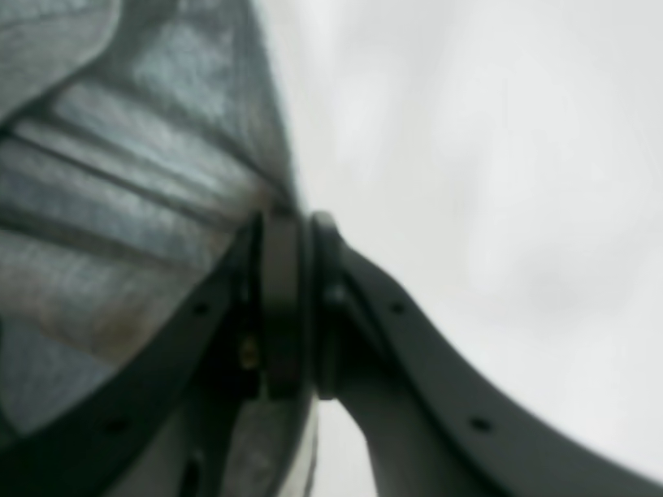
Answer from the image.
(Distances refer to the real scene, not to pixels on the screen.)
Straight-line distance, pixel (x=563, y=34) to pixel (x=331, y=207): 10.4 cm.
The vector from pixel (x=365, y=227) to pixel (x=54, y=15) has a length of 11.0 cm.
The picture puts pixel (x=365, y=227) at a depth of 15.1 cm.
